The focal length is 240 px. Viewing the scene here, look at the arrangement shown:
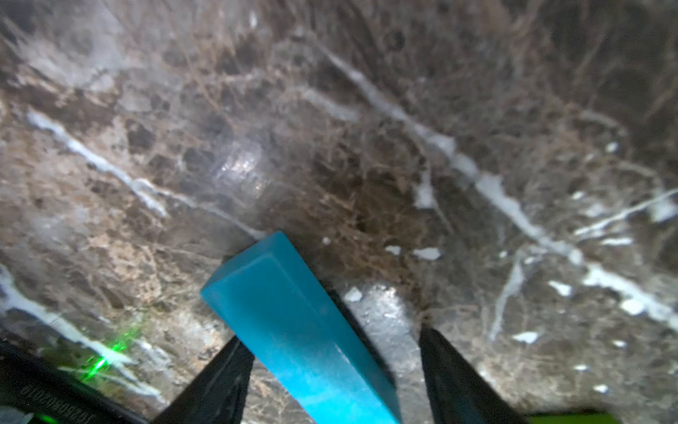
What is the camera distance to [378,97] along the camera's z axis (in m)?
0.065

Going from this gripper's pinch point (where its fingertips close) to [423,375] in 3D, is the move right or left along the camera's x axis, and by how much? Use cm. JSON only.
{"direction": "right", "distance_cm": 3.8}

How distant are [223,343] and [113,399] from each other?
2.96 inches

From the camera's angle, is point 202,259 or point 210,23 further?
point 202,259

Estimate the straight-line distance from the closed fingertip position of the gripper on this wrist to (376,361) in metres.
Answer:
0.021

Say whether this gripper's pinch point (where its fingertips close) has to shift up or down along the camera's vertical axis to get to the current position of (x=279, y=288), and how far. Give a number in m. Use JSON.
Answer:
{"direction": "up", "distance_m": 0.027}

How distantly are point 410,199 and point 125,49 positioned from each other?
0.293 feet

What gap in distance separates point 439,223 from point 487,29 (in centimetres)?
4.9

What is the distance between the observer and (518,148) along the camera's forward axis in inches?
2.65

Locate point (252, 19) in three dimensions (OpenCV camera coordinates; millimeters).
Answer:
(-21, -44, 60)

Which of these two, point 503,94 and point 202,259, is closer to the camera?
point 503,94

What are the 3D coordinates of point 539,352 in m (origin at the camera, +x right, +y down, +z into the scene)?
(0.080, 0.054, 0.093)

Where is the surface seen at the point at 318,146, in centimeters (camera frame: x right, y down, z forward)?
(-0.4, -1.7, 7.0)

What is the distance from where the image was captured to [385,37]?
6.0 cm

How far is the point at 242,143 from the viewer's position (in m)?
0.071

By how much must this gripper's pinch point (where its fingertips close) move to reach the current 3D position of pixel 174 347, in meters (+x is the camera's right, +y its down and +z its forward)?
(-0.069, 0.007, 0.008)

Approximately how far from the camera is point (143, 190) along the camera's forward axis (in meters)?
0.078

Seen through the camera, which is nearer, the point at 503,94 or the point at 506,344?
the point at 503,94

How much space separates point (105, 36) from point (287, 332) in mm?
94

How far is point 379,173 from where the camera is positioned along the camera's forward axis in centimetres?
7.2

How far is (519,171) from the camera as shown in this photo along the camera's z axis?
69 mm

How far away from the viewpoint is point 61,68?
67mm

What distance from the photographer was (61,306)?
0.099 meters

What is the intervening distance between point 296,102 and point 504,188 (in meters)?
0.066

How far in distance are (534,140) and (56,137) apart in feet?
0.469
